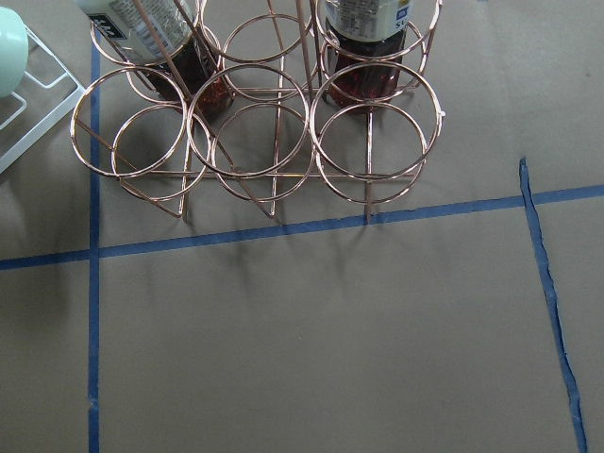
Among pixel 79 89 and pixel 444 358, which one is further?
pixel 79 89

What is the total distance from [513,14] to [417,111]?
0.138m

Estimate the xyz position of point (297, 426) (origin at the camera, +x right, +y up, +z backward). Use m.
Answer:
(-0.004, -0.164, -0.366)

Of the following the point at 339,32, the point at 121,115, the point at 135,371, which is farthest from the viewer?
the point at 121,115

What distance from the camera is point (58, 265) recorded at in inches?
16.56

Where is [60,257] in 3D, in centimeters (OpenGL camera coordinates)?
(-23.2, -2.7, -42.2)

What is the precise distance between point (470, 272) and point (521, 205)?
2.96 inches

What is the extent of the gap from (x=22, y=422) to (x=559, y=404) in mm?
460

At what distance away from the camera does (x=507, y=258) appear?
14.81 inches

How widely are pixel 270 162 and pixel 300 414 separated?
8.93 inches

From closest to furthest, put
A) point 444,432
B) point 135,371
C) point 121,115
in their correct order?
point 444,432, point 135,371, point 121,115

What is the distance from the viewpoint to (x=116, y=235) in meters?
0.421

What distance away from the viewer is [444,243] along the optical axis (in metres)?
0.385

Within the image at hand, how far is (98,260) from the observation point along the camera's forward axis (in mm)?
417

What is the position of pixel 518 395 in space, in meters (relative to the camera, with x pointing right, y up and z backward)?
(0.174, -0.134, -0.352)

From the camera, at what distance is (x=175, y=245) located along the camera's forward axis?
16.22 inches

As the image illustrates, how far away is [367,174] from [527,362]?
207 mm

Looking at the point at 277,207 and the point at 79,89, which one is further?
the point at 79,89

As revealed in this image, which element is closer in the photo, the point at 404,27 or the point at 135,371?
the point at 404,27

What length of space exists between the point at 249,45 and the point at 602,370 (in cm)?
43.3

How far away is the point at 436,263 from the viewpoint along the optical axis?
0.382 metres

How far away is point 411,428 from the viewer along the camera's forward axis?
356 millimetres

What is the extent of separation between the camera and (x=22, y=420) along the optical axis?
39.2 centimetres
